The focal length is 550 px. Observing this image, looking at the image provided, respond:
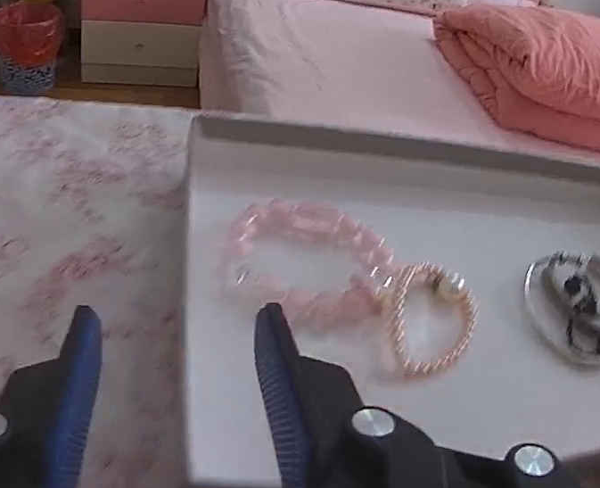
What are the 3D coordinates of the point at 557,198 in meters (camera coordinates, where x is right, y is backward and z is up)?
(0.186, -0.360, 0.027)

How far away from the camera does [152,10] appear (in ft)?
5.51

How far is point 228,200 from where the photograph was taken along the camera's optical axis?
28.7 cm

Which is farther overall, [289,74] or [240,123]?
[289,74]

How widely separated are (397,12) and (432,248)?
1.57 metres

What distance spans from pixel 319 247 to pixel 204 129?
91mm

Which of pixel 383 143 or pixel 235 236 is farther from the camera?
pixel 383 143

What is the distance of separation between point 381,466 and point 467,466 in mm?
16

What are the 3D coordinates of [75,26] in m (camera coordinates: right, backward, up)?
(-0.794, -1.749, 0.789)

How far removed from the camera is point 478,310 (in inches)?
10.56

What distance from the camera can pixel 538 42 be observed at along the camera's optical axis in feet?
3.64

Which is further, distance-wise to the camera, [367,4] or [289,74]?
[367,4]

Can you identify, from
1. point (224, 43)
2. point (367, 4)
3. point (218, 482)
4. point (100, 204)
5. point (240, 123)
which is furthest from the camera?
point (367, 4)

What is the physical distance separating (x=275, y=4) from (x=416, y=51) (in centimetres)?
43.6

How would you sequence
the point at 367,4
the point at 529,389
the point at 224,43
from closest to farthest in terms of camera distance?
the point at 529,389 < the point at 224,43 < the point at 367,4

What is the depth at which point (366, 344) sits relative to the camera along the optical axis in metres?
0.24

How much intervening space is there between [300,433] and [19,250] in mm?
198

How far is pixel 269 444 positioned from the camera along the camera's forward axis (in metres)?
0.19

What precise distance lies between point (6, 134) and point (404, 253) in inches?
9.63

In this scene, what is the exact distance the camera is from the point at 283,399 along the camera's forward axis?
96mm

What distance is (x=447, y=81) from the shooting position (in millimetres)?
1331

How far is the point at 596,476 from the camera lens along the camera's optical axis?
0.20 meters

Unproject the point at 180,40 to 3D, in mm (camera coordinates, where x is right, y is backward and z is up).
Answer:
(-398, -1771, 703)
